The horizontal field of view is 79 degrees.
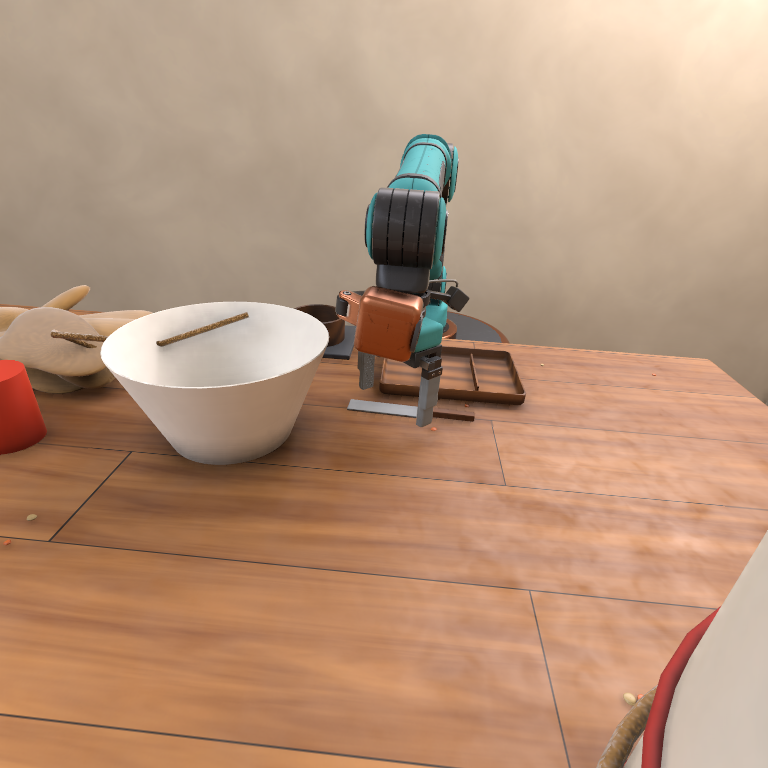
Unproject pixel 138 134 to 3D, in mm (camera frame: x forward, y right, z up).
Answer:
(1893, -997, 1013)

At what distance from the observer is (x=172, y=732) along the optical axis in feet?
1.00

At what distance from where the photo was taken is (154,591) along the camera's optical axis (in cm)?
39.5

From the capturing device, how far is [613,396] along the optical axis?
74.2cm

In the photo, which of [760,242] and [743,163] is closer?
[743,163]

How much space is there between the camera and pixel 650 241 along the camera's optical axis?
1933 millimetres

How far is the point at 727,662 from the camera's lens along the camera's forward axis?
0.12 m

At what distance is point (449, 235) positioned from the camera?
1985 millimetres

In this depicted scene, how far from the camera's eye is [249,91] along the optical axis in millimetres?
1791

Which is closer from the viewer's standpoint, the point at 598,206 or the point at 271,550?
the point at 271,550

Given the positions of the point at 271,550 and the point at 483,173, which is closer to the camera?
the point at 271,550

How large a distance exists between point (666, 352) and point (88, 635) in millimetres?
2385

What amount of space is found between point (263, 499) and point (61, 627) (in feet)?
0.64

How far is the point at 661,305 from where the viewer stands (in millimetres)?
2055

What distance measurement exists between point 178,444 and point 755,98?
223.3 centimetres

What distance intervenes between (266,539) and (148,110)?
203.8 cm

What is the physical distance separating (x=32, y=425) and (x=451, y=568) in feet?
1.67

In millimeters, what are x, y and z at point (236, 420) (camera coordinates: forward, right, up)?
(488, -154, -38)

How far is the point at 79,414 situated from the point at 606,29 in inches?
78.73

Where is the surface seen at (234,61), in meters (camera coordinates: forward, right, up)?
(1.749, -0.561, 1.209)

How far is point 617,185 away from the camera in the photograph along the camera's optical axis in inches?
72.63

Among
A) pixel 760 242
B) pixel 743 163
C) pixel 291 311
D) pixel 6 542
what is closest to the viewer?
pixel 6 542

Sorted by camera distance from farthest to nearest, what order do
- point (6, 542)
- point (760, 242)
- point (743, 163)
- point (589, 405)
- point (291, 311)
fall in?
point (760, 242), point (743, 163), point (589, 405), point (291, 311), point (6, 542)
